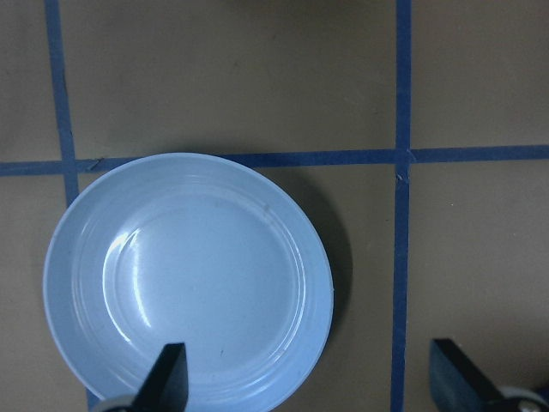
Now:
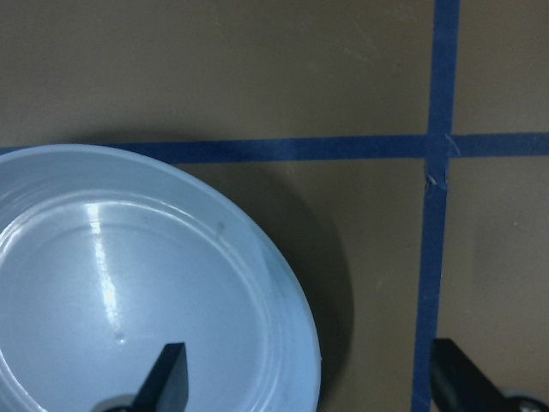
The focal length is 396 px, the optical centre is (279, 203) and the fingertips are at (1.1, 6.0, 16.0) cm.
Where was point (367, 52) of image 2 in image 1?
[358, 100]
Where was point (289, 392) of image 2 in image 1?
[311, 322]
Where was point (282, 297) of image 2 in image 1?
[306, 253]
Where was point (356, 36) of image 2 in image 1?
[351, 90]
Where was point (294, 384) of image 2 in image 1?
[314, 317]
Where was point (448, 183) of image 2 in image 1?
[409, 179]
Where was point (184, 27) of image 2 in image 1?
[246, 84]
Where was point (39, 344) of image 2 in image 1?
[137, 295]
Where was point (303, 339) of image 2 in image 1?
[321, 282]
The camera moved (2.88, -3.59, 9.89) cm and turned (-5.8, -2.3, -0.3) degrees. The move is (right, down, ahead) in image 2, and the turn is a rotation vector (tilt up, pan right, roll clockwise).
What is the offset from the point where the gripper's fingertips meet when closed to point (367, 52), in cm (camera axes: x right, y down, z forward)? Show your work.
In image 1: (358, 100)
Lens distortion: small, but the point shifts too little to triangulate reliably
Depth ≈ 16.4 cm
Right of the camera = (x − centre x) × depth / focal length = (367 − 279) × 16.4 / 396 = 3.6 cm
Down from the camera = (y − centre y) × depth / focal length = (52 − 203) × 16.4 / 396 = -6.3 cm
From the fingertips = (right, down, depth) − fingertips = (3.6, -6.3, 16.4) − (1.1, 6.0, 16.0) = (2.5, -12.3, 0.4) cm
Is that point where the fingertips would close? no
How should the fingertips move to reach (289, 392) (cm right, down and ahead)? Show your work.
In image 1: (311, 322)
Lens distortion: small
Corrected for the turn = (311, 322) rotated by (5.8, 2.3, 0.3) degrees = (326, 280)
Shift in y = 280 − 392 = -112 px
Pixels from centre = 280 − 203 = 77 px
Depth = (focal length × move down − pixels from centre × move ahead) / shift = (396 × (-3.59) − 77 × 9.89) / (-112) = (-1421.64 − 761.53) / (-112) = -2183.17 / (-112) = 19.5 cm
Right of the camera = (x − centre x) × depth / focal length = (289 − 279) × 19.5 / 396 = 0.5 cm
Down from the camera = (y − centre y) × depth / focal length = (392 − 203) × 19.5 / 396 = 9.3 cm
From the fingertips = (right, down, depth) − fingertips = (0.5, 9.3, 19.5) − (1.1, 6.0, 16.0) = (-0.6, 3.3, 3.5) cm
Is that point where the fingertips would close? no
